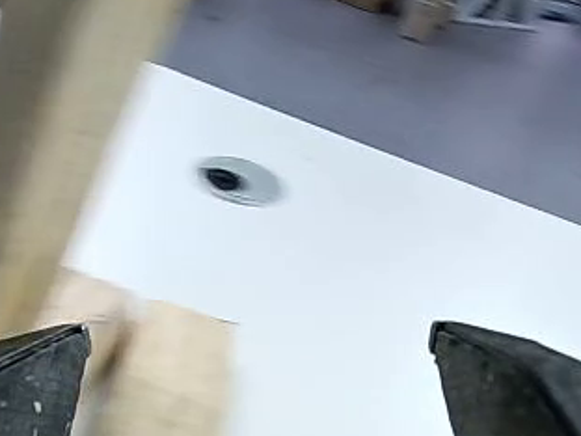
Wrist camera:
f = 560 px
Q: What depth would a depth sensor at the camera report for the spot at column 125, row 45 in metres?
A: 0.114 m
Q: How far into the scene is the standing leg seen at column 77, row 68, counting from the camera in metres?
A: 0.106 m
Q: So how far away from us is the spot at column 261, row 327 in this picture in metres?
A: 0.240 m
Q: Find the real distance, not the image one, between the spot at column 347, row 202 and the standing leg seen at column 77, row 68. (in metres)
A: 0.268 m
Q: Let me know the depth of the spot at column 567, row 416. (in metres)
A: 0.063 m
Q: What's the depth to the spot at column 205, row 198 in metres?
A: 0.321 m
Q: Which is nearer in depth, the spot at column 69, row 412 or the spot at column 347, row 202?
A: The spot at column 69, row 412
